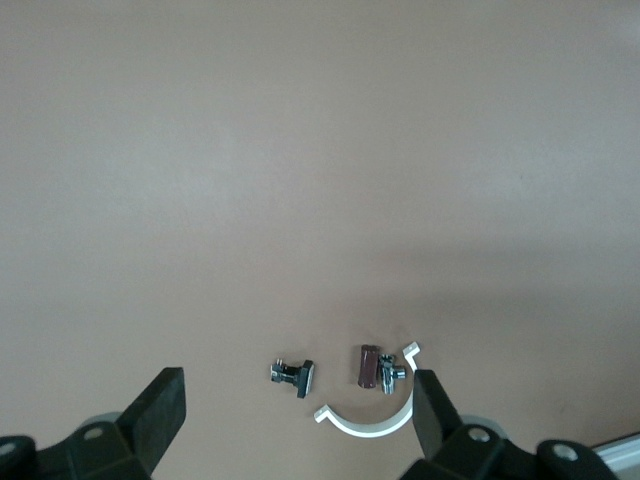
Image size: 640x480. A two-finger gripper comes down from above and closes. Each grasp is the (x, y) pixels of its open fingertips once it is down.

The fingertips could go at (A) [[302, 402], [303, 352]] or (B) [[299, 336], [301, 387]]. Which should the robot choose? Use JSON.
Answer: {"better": "A", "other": "finger_hits_object"}

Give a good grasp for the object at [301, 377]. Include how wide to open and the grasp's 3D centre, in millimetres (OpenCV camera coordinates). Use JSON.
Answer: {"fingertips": [[265, 366], [317, 382]], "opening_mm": 87, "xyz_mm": [-51, 207, 616]}

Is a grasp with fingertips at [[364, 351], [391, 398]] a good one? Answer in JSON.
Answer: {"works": false, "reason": "finger_hits_object"}

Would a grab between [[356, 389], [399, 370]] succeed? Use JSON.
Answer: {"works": false, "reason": "finger_hits_object"}

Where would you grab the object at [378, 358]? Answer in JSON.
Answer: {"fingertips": [[361, 390], [384, 341]]}

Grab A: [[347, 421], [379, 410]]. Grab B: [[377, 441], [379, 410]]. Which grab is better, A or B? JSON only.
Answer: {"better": "B", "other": "finger_hits_object"}

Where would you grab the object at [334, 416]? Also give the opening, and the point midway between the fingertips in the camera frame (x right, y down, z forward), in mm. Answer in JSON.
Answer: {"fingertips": [[338, 433], [359, 414]], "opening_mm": 48, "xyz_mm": [42, 291, 625]}

